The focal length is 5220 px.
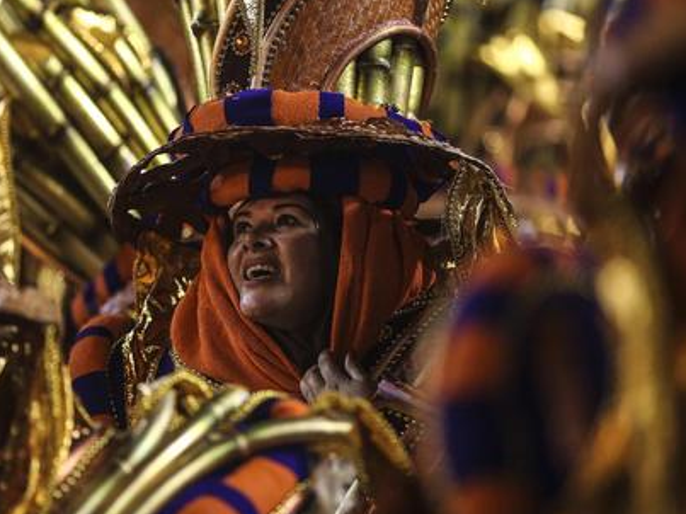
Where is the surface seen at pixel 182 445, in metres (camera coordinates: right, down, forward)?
(-0.16, 0.19, 5.34)

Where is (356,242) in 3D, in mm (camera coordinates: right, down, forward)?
(21, -22, 7906)

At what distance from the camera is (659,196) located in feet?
14.7

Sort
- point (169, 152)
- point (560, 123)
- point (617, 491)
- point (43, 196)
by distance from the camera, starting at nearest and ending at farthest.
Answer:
point (617, 491)
point (169, 152)
point (43, 196)
point (560, 123)

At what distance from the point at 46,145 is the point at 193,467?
15.7ft

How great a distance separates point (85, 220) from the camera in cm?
1016

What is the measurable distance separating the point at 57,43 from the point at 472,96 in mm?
5790

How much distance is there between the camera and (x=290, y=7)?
800 cm

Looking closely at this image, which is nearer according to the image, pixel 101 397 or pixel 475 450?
pixel 475 450

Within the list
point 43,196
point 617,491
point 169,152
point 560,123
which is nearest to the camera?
point 617,491

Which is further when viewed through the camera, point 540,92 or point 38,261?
point 540,92

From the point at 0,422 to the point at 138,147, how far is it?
4.51m

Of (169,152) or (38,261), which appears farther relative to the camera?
(38,261)

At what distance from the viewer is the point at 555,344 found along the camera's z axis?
11.5ft

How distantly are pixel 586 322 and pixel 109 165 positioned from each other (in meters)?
6.39

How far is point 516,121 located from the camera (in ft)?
52.1

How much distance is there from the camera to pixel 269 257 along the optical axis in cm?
781

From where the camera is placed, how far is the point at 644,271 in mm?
3415

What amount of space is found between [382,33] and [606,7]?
3.34 meters

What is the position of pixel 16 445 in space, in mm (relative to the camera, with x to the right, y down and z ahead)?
(-333, 192, 5317)

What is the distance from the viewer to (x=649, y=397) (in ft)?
11.0

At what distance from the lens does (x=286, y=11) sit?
799 cm

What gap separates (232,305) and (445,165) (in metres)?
0.40
